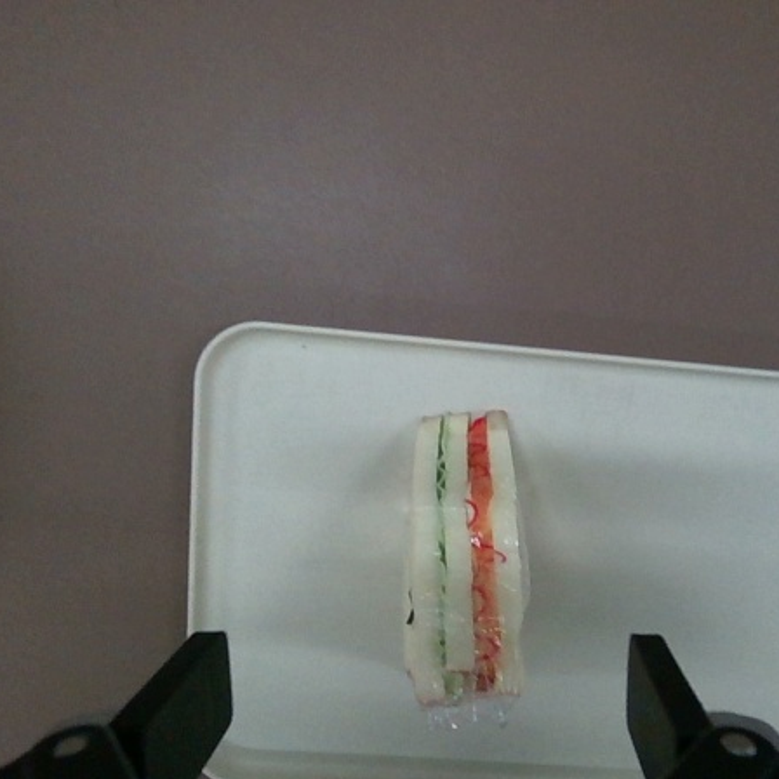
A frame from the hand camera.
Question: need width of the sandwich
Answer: 5.5 centimetres

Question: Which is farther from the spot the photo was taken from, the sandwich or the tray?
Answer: the tray

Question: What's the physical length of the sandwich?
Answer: 14.4 centimetres

